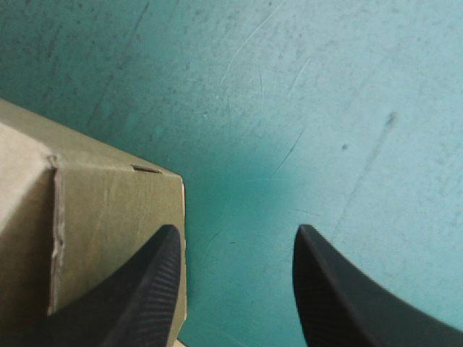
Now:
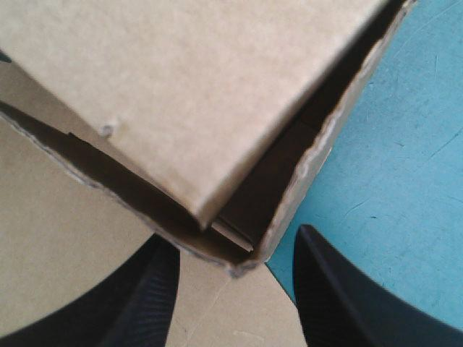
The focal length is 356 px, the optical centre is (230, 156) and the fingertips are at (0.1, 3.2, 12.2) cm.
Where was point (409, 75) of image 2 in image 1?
[238, 99]
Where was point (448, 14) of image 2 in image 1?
[263, 29]
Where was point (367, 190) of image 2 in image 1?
[222, 218]
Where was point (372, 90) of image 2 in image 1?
[207, 119]
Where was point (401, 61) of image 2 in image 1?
[229, 86]
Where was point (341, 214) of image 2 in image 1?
[203, 246]
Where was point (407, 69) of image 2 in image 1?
[236, 93]
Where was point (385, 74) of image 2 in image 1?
[217, 102]
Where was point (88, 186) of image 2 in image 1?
out of view
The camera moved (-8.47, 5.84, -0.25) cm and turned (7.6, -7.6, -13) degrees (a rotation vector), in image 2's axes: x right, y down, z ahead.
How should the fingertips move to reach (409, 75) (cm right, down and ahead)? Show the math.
Match in image 1: (238, 99)
Lens distortion: small
Corrected for the turn = (238, 99) rotated by (-7.6, 7.6, 13) degrees = (292, 155)
Parallax in x = 292 − 409 = -117 px
Pixels from centre = 292 − 230 = 62 px
Depth = (focal length × move right − pixels from centre × move ahead) / parallax = (356 × (-8.47) − 62 × (-0.25)) / (-117) = (-3015.32 − (-15.5)) / (-117) = -2999.82 / (-117) = 25.6 cm
Right of the camera ≈ 12.7 cm
Down from the camera ≈ -5.8 cm
Offset = (right, down, depth) − fingertips = (12.7, -5.8, 25.6) − (0.1, 3.2, 12.2) = (12.6, -9.0, 13.4) cm
If I closed now, would that point be between the fingertips? no
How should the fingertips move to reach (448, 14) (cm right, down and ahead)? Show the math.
Match in image 1: (263, 29)
Lens distortion: small
Corrected for the turn = (263, 29) rotated by (-7.6, 7.6, 13) degrees = (332, 93)
Parallax in x = 332 − 448 = -116 px
Pixels from centre = 332 − 230 = 102 px
Depth = (focal length × move right − pixels from centre × move ahead) / parallax = (356 × (-8.47) − 102 × (-0.25)) / (-116) = (-3015.32 − (-25.5)) / (-116) = -2989.82 / (-116) = 25.8 cm
Right of the camera ≈ 15.6 cm
Down from the camera ≈ -10.2 cm
Offset = (right, down, depth) − fingertips = (15.6, -10.2, 25.8) − (0.1, 3.2, 12.2) = (15.5, -13.4, 13.6) cm
If I closed now, would that point be between the fingertips? no
